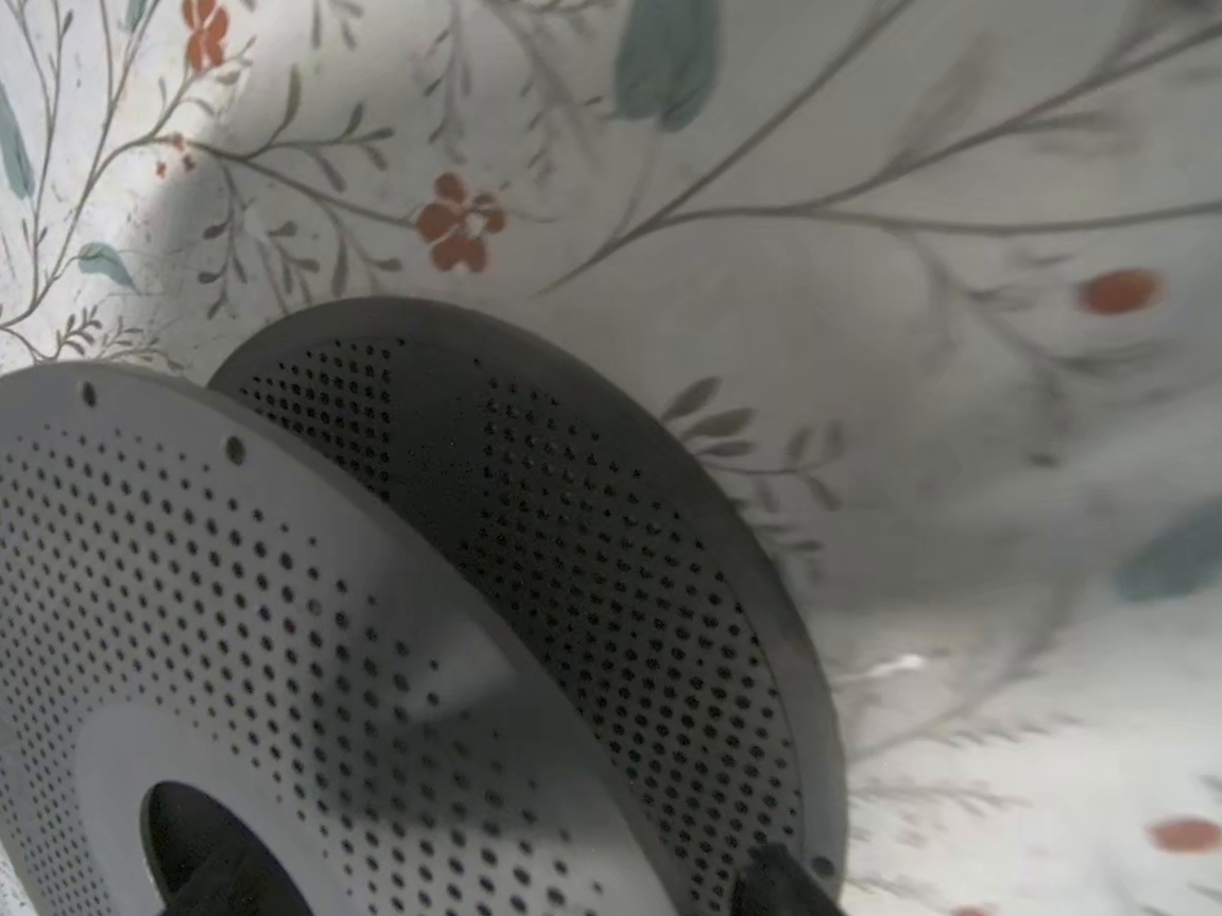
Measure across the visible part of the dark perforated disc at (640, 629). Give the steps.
Actual size ≈ 14.2 cm
Edges: (344, 301), (841, 852)
Apparent size = sqrt((841 - 344)^2 + (852 - 301)^2) = 742 px
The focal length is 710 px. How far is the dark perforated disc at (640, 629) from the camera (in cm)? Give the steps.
Distance from the camera = focal length * actual size / apparent size = 710 * 14.2 / 742 = 13.6 cm
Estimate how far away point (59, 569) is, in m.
0.113
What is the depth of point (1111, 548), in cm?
10.2
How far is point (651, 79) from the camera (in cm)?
11.4
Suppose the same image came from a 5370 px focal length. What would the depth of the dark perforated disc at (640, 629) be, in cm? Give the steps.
Distance from the camera = focal length * actual size / apparent size = 5370 * 14.2 / 742 = 102.8 cm
